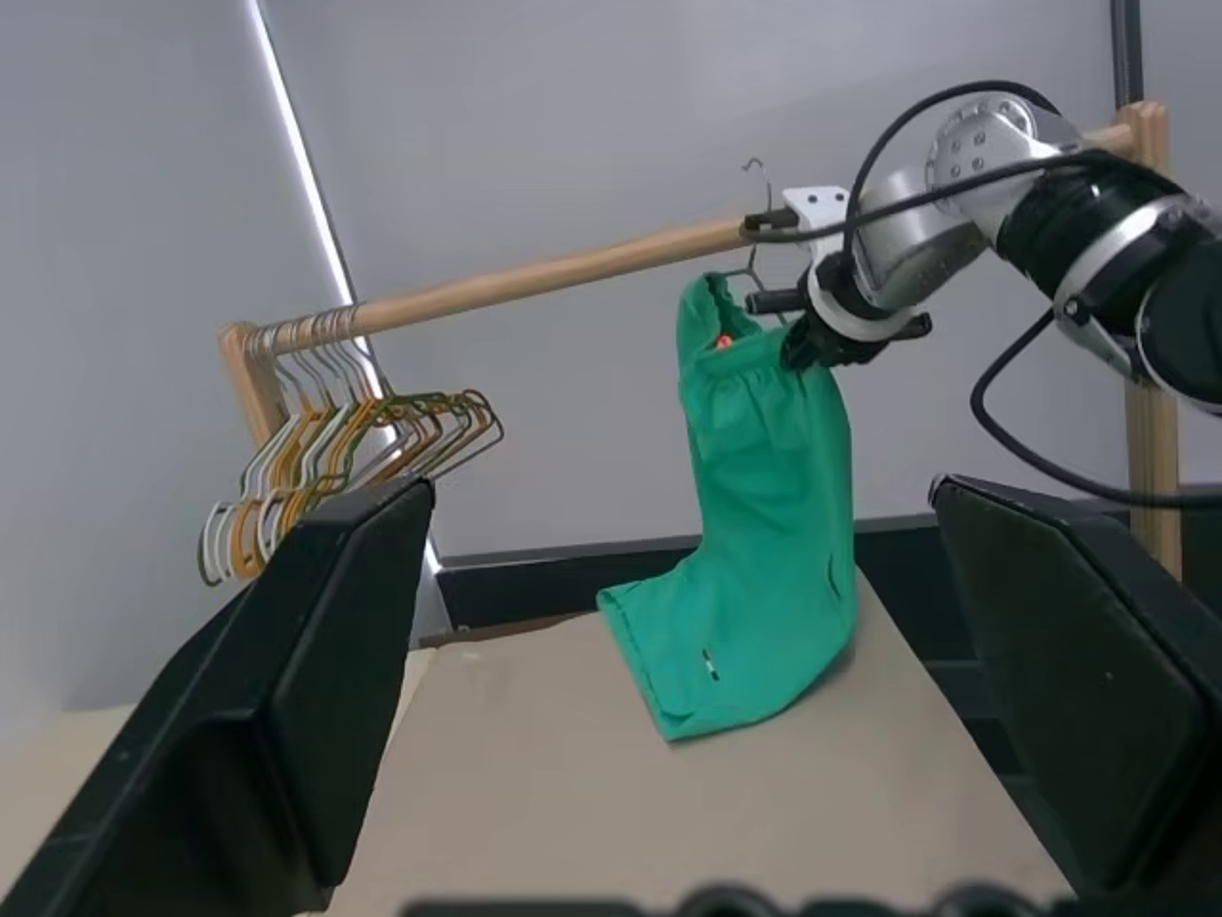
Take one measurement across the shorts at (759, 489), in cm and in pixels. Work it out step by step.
Actual size ≈ 28.2 cm
Opposite edges: (691, 739), (808, 315)
Size in pixels = √((808 − 691)² + (739 − 315)²) = 440 px
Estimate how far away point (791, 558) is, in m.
0.587
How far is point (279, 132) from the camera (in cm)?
131.3
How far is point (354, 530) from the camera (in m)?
0.077
